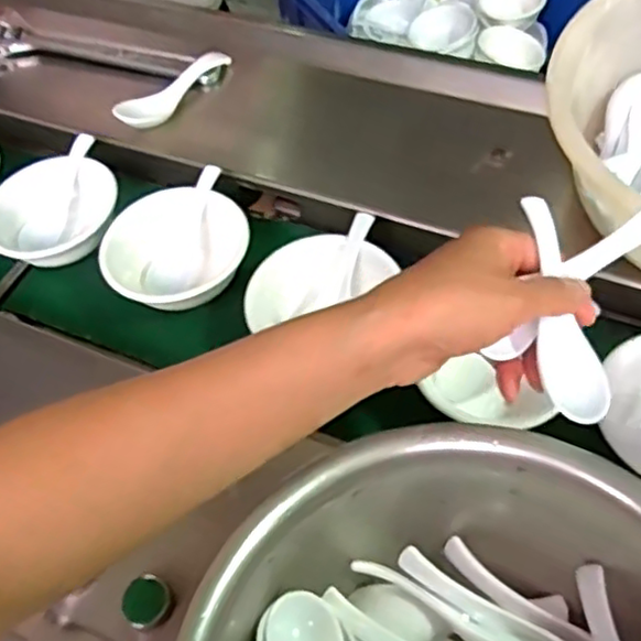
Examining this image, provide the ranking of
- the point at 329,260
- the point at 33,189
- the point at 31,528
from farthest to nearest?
the point at 33,189, the point at 329,260, the point at 31,528

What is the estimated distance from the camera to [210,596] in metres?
0.322

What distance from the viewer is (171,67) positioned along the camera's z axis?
2.345 ft

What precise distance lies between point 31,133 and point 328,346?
0.550 metres

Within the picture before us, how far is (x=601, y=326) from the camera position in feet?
1.772

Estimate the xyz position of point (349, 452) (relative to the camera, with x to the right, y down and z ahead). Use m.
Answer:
(0.015, 0.066, 0.359)

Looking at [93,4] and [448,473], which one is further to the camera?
[93,4]

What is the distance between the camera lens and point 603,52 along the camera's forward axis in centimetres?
53.0

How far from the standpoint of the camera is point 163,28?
0.754 meters

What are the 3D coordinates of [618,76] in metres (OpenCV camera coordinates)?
(0.230, -0.188, 0.555)

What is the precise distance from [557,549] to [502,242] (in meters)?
0.166

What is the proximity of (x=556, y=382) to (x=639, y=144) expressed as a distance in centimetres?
26.2

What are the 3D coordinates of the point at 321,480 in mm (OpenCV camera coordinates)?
(0, 78, 350)

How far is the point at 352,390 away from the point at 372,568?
117mm

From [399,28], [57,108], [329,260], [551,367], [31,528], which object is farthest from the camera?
[399,28]

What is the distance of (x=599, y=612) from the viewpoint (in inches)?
13.93

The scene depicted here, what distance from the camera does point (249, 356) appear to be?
307mm

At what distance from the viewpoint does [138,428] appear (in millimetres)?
287

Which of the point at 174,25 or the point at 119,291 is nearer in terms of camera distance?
the point at 119,291

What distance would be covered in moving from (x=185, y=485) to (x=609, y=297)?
357 millimetres

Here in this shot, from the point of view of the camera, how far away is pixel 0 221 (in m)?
0.612

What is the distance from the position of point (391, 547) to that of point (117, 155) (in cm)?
42.1

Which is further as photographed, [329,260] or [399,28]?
[399,28]
